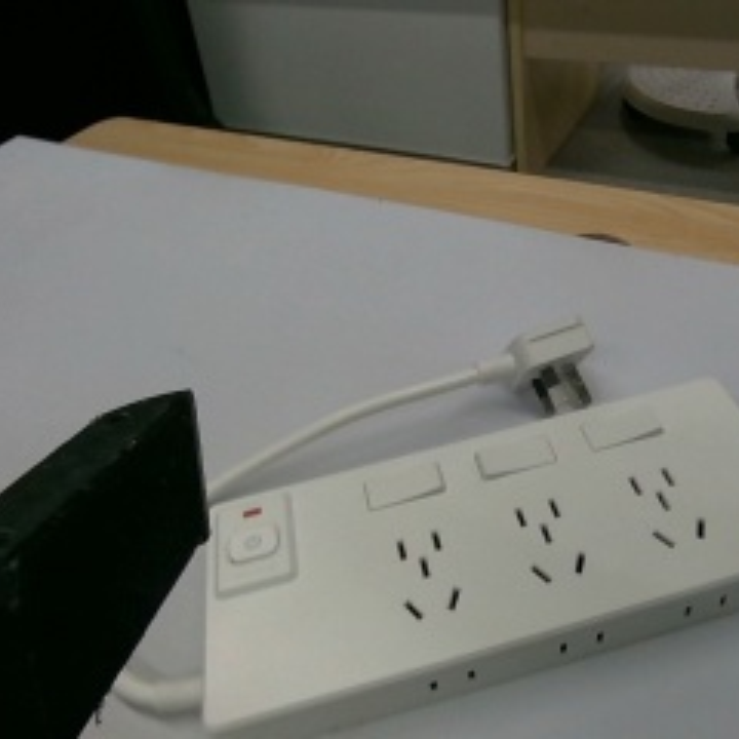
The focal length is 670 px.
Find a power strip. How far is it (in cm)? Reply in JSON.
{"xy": [423, 577], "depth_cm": 22.6}
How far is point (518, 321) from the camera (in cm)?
35.2
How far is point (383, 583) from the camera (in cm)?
22.7
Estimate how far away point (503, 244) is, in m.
0.40
